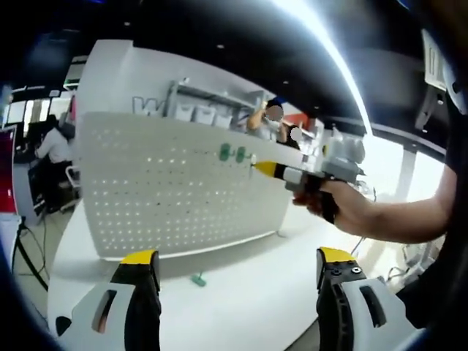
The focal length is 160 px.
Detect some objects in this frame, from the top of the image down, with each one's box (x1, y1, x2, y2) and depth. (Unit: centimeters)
- metal shelf: [176, 84, 256, 110]; 253.7 cm
- white storage bin: [174, 103, 195, 121]; 198.3 cm
- white storage bin: [194, 106, 216, 125]; 212.2 cm
- white pegboard: [78, 113, 301, 259]; 32.2 cm
- white storage bin: [214, 113, 233, 129]; 237.0 cm
- green plastic peg: [219, 143, 231, 162]; 38.9 cm
- green plastic peg: [235, 146, 246, 163]; 42.0 cm
- green plastic peg: [191, 272, 206, 287]; 33.4 cm

